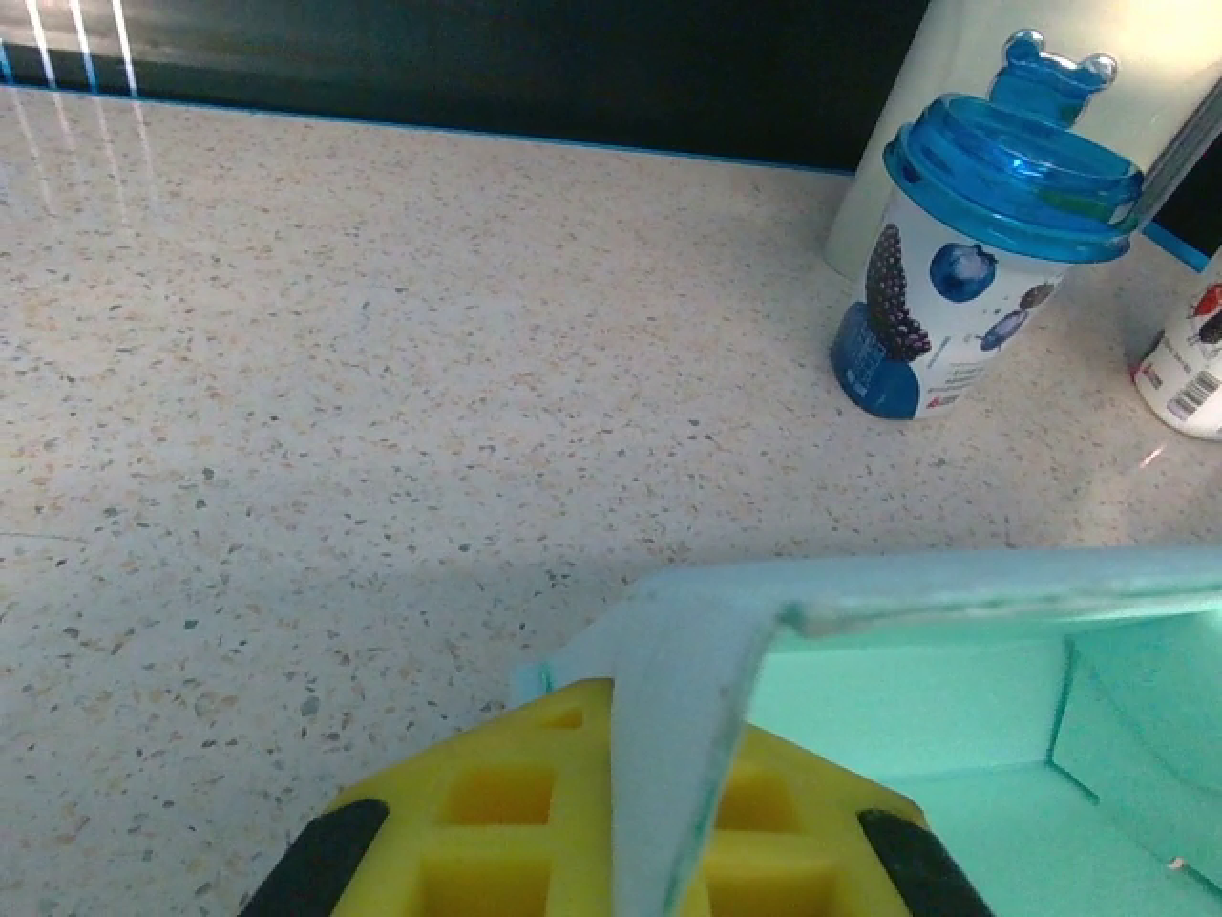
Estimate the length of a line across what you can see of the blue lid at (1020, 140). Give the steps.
Actual size: about 7.9 cm
Endpoints: (929, 109), (1140, 182)
Size in pixels = sqrt((1140 - 929)^2 + (182 - 109)^2) = 223 px
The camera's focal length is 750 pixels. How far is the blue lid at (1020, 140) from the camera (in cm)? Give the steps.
Distance from the camera = focal length * actual size / size in pixels = 750 * 7.9 / 223 = 26.6 cm
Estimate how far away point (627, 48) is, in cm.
47.7
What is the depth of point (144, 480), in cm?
21.5
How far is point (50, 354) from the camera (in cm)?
24.1
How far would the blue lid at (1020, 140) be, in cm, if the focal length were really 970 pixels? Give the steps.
Distance from the camera = focal length * actual size / size in pixels = 970 * 7.9 / 223 = 34.4 cm
